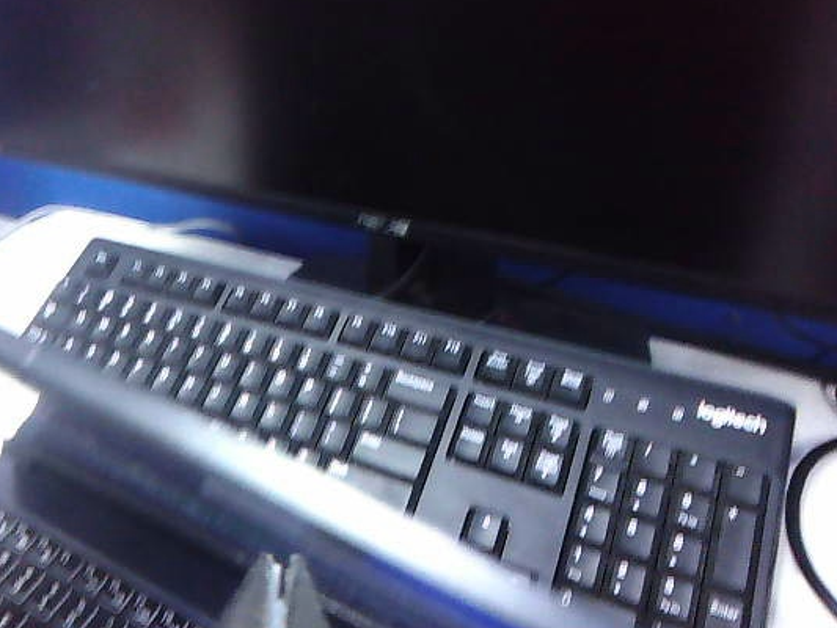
### How far should the hand move laterally to line up with the separate black keyboard at column 622, row 482? A rough figure will do.
right: 134mm

### Which way should you move, and how far in each direction, so you point directly at the monitor at column 605, row 93? A rough figure will do.
right: 99mm / up: 6mm

### Range to the separate black keyboard at column 622, row 482? A rough figure will do.
335mm

